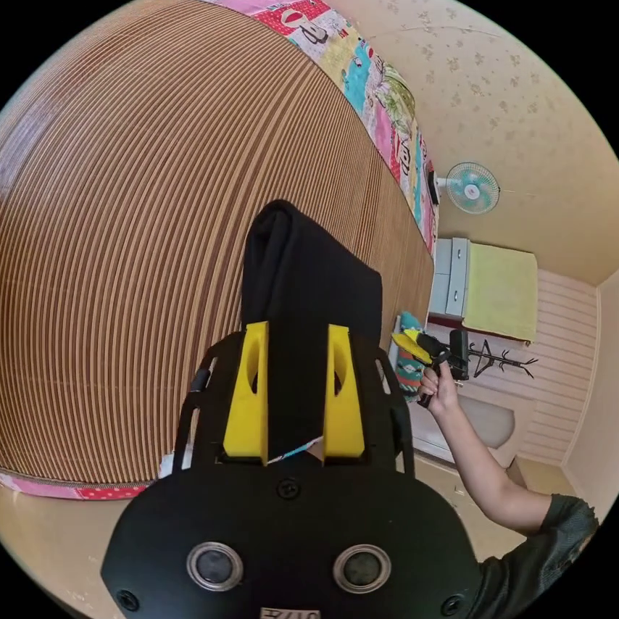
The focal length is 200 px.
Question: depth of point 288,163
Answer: 23.8 cm.

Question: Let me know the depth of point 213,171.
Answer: 17.1 cm.

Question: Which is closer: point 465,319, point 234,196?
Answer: Point 234,196.

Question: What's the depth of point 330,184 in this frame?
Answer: 31.2 cm.

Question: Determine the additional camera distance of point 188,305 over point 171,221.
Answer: 2.8 cm.

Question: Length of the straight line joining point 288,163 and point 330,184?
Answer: 9.8 cm.

